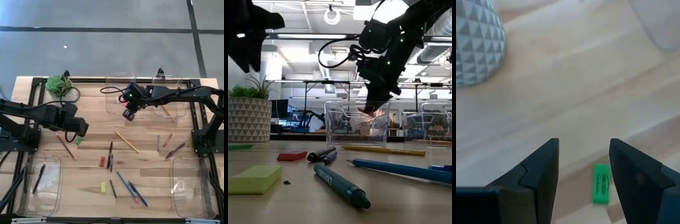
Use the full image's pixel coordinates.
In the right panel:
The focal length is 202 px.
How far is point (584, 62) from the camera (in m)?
0.28
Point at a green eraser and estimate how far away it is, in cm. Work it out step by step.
Location: (600, 183)
Endpoints: (600, 204), (602, 163)
Size in pixels = √((602 - 600)² + (204 - 163)²) = 41 px
True size ≈ 4.9 cm
Depth = focal length · true size / size in pixels = 202 · 4.9 / 41 = 24.1 cm
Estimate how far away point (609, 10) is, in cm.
29.0
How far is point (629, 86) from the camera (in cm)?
27.3
